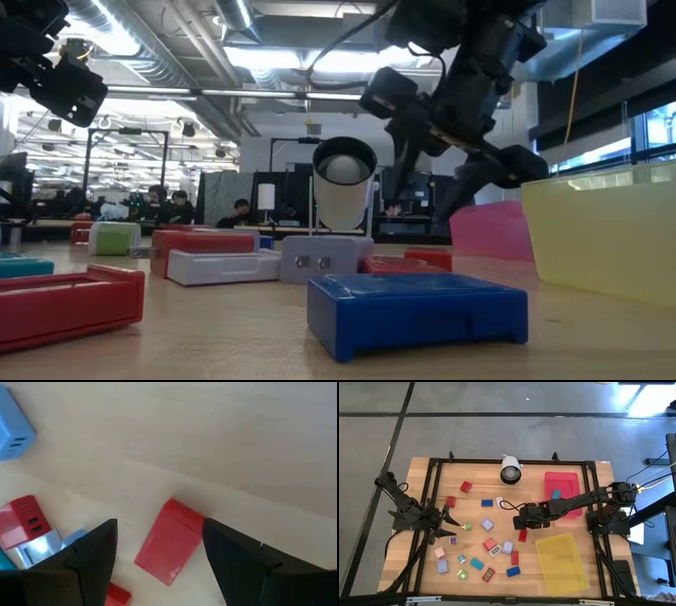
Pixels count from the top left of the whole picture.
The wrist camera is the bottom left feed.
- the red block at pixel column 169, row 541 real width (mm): 34
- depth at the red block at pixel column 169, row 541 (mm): 148
